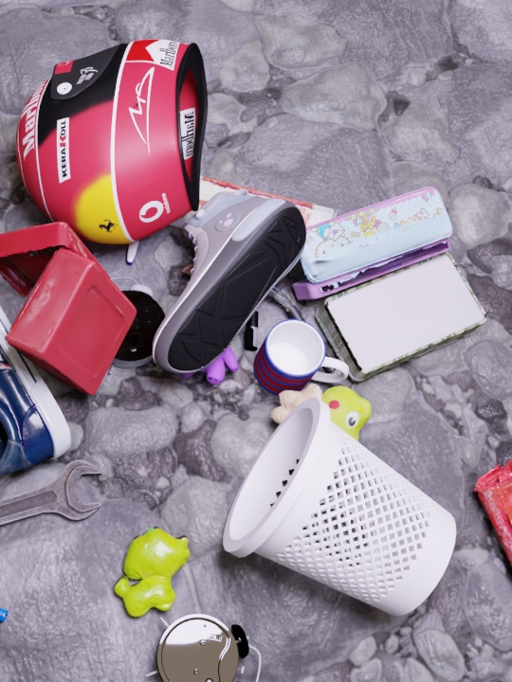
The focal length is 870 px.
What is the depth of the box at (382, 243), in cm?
113.4
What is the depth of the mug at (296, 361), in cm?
108.1
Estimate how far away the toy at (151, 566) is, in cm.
98.5
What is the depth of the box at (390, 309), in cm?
114.2
